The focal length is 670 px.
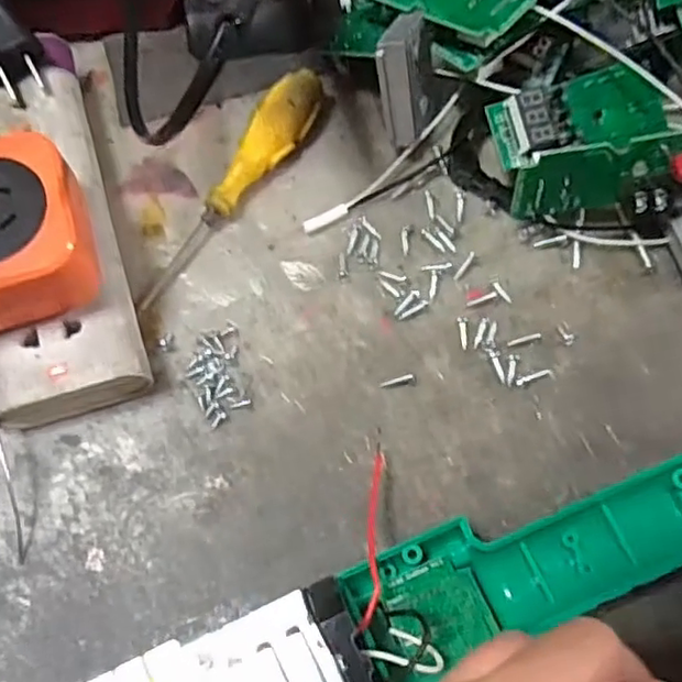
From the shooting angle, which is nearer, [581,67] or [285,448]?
[285,448]

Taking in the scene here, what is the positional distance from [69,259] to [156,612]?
135 millimetres

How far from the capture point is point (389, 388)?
28.3cm

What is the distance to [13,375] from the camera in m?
0.251

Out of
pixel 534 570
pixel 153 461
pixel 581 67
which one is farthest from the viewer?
pixel 581 67

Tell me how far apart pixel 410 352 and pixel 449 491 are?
6.1cm

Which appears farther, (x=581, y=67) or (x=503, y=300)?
(x=581, y=67)

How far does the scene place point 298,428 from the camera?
0.911ft

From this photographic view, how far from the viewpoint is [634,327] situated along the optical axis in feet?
0.982

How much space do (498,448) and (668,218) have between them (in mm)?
124

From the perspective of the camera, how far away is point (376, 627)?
0.228 meters

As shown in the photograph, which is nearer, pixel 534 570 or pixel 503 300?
pixel 534 570

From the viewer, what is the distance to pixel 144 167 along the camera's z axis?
1.058 ft

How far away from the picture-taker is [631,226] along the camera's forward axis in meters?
0.313

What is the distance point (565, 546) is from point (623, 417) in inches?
2.77

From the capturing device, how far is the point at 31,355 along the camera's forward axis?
0.838ft

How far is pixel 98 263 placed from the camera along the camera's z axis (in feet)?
0.859

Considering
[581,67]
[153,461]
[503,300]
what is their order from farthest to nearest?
1. [581,67]
2. [503,300]
3. [153,461]

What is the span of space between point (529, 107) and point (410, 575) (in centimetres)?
19.7

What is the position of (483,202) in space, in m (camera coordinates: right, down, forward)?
(0.063, -0.060, 0.318)

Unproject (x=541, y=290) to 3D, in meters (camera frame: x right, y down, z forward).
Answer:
(0.087, -0.020, 0.305)

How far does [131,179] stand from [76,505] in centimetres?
15.3

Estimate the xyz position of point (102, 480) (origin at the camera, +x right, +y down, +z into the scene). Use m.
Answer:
(-0.097, 0.058, 0.264)
